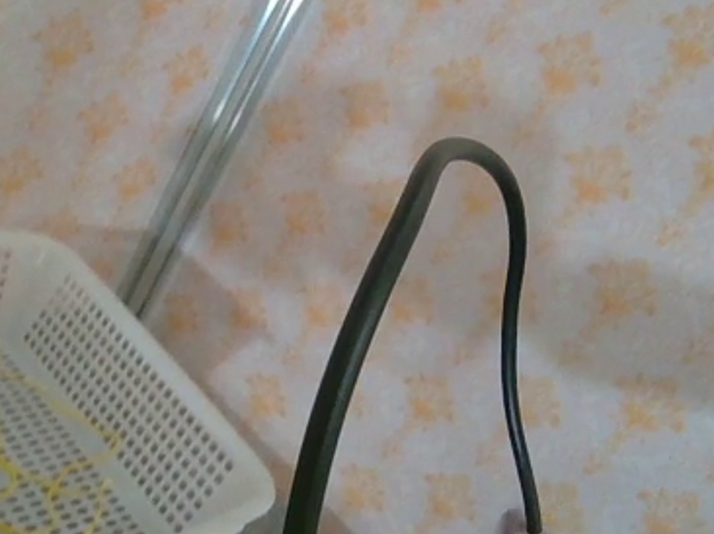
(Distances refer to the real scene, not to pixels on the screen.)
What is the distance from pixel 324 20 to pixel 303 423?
0.400m

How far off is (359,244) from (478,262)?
120mm

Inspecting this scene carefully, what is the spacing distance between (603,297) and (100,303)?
42.7 centimetres

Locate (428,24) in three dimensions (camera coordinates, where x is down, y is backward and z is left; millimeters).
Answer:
(-214, -697, -61)

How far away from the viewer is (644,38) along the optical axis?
0.617 meters

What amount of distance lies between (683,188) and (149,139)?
0.481 m

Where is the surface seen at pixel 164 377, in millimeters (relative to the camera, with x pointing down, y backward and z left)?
(92, -624, 160)

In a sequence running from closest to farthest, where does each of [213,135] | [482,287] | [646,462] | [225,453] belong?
[225,453]
[646,462]
[482,287]
[213,135]

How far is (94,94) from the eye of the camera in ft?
2.181

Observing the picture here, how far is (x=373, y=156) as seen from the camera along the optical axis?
733 millimetres

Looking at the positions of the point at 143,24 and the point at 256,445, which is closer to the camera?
the point at 143,24

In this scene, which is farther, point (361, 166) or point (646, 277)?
point (361, 166)

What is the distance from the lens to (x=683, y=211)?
61.1cm

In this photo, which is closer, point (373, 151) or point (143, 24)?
point (143, 24)

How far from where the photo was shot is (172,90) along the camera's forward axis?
2.407 ft

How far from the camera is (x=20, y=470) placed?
1.884 feet

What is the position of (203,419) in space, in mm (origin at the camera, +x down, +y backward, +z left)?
(123, -603, 123)

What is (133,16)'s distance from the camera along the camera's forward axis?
64.4cm

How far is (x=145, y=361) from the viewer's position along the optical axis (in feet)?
2.080

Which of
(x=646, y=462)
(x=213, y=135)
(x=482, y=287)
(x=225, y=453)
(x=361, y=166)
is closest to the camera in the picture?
(x=225, y=453)

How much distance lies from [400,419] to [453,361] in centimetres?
8.1

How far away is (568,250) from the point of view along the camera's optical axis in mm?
653

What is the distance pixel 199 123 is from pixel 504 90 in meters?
0.312
